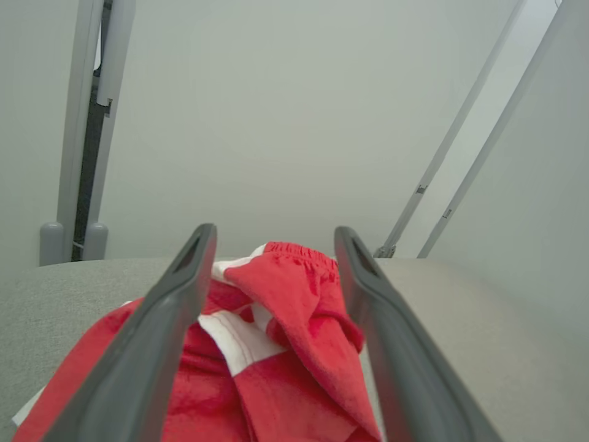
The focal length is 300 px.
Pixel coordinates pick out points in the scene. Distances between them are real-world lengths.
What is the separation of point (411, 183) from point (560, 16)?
2.141 feet

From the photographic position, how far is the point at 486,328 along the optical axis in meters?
0.572

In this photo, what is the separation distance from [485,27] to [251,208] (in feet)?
3.031

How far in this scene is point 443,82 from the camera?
0.963 m

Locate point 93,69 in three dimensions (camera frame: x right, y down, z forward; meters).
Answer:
(-0.339, -0.257, 0.477)

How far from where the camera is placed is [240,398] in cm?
15.2

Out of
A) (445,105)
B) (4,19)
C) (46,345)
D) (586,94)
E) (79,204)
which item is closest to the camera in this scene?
(46,345)

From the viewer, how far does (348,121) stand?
830mm

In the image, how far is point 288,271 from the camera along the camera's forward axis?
6.60 inches

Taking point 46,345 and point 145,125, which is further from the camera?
point 145,125

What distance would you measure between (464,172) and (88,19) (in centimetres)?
117.7

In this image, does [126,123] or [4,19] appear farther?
[126,123]

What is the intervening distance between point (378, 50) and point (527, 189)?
0.620 meters

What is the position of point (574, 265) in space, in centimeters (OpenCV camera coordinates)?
(75.2, 12.0, 81.2)

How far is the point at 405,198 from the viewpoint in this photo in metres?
1.183

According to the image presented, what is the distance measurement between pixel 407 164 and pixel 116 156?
35.79 inches

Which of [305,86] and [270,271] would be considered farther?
[305,86]

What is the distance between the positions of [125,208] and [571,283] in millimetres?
1127

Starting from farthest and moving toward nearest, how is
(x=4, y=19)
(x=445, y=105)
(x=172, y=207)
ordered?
(x=445, y=105) > (x=172, y=207) > (x=4, y=19)

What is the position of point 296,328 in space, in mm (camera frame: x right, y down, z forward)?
(1, 51, 142)

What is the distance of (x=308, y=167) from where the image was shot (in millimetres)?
837

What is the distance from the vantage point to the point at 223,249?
0.820 meters

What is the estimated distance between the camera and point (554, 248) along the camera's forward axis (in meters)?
0.856
